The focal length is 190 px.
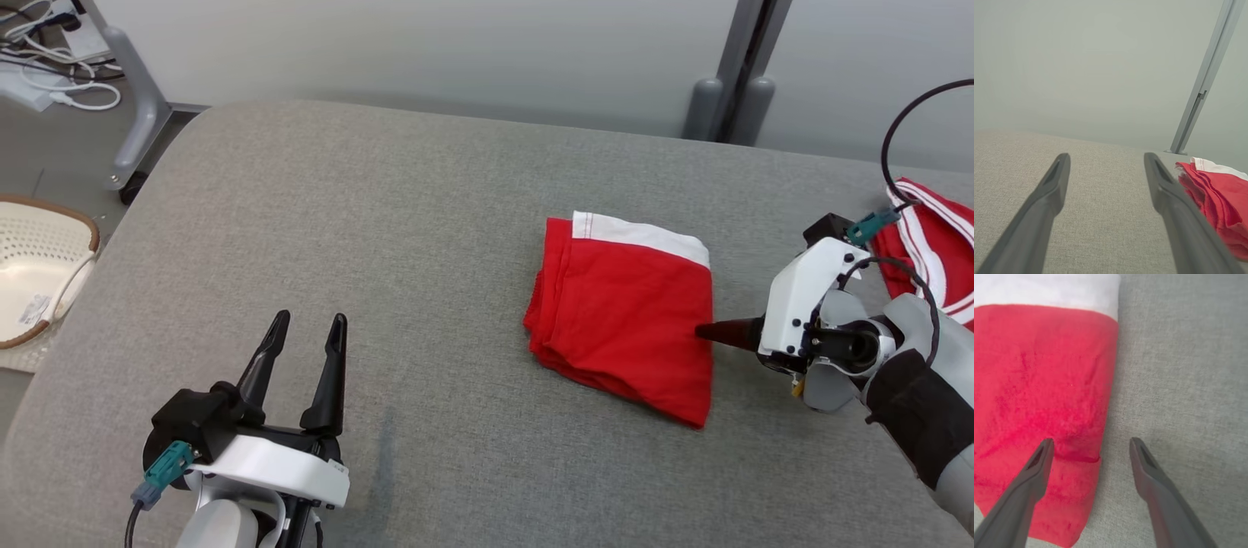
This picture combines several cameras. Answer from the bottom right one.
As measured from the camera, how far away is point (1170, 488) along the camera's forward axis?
7.3 centimetres

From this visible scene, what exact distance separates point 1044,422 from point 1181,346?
0.314ft

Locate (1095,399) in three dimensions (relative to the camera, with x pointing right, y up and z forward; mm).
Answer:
(-10, 7, 119)

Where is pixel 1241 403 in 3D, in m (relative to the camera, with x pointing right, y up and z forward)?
(0.065, 0.004, 0.101)

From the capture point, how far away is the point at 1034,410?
12.6cm

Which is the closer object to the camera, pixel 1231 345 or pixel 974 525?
pixel 1231 345

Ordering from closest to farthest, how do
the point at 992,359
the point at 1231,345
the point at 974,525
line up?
the point at 1231,345 < the point at 992,359 < the point at 974,525

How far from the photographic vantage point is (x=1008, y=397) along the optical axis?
0.417 ft

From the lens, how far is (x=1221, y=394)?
0.343 feet

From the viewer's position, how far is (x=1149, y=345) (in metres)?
0.119

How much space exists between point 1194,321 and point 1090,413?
0.078m

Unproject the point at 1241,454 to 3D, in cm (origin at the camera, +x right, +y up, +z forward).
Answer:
(6.6, -2.2, 10.1)

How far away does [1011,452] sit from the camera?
13.2 cm

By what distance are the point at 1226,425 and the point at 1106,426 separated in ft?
0.225

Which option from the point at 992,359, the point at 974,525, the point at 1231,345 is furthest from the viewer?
the point at 974,525

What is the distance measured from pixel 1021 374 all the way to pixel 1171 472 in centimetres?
11.6

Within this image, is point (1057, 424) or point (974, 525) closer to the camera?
point (1057, 424)

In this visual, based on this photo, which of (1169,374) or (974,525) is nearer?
(1169,374)

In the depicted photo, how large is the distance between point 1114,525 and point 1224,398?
0.108 metres

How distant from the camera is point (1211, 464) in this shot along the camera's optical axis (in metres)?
0.106

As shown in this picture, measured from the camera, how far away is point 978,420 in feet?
0.430

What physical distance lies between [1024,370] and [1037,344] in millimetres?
19

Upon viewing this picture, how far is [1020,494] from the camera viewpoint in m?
0.064
